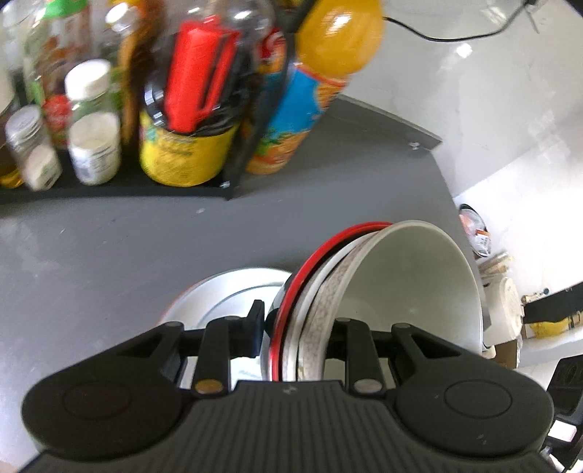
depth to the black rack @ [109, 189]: 23.2 centimeters
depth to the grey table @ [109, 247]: 22.9 centimeters
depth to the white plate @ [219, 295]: 23.2 centimeters
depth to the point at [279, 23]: 15.9 centimeters
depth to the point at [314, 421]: 4.9 centimeters
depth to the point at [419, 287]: 17.1 centimeters
